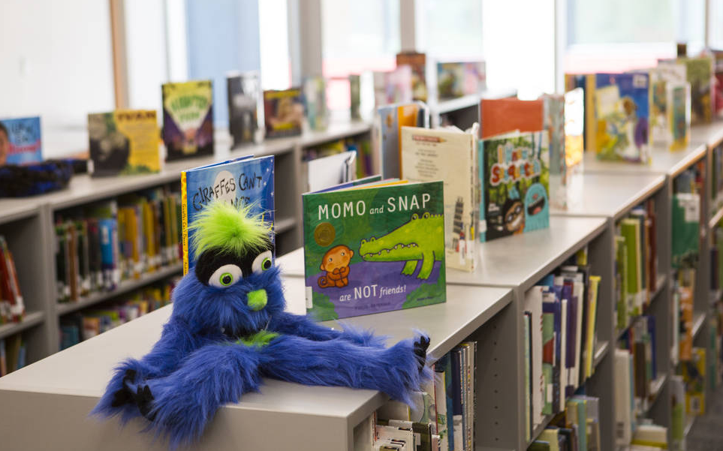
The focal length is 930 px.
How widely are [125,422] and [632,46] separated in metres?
7.06

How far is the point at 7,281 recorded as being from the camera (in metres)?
2.99

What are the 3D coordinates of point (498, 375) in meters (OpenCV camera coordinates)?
(0.29, 0.32, 1.98)

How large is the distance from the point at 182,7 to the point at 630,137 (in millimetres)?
4057

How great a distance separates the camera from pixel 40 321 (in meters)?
3.12

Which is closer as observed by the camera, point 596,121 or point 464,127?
point 596,121

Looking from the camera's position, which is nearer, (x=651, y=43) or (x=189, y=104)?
(x=189, y=104)

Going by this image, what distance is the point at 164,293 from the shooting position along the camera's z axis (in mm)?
3801

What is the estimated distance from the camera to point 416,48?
7597 millimetres

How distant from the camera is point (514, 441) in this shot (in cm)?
198

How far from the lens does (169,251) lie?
3.76 m

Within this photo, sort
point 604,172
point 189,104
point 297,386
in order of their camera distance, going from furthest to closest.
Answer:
1. point 189,104
2. point 604,172
3. point 297,386

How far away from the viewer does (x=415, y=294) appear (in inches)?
71.8

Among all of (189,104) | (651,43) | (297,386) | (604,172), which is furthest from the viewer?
(651,43)

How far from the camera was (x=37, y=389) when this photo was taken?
1.43m

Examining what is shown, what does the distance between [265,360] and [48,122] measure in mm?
4030

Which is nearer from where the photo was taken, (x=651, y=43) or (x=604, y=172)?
(x=604, y=172)

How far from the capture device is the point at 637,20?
766 centimetres

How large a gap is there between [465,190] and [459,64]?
3.89 meters

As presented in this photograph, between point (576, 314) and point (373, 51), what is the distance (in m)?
5.73

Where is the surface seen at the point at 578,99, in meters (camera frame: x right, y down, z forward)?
(0.69, -0.40, 2.94)

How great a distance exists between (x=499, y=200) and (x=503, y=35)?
550 cm

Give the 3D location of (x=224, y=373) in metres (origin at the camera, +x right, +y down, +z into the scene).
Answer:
(-0.20, 0.22, 1.36)
